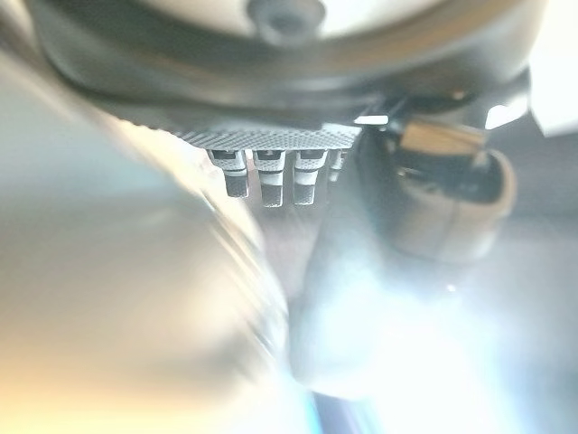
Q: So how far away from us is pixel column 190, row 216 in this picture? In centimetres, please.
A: 11.1
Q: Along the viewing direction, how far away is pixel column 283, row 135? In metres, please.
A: 0.066
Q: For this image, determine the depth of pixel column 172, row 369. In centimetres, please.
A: 9.2
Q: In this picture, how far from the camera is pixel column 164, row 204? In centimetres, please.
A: 10.4
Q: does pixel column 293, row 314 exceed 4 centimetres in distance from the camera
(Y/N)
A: Y
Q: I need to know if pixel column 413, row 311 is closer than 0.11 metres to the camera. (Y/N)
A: Y
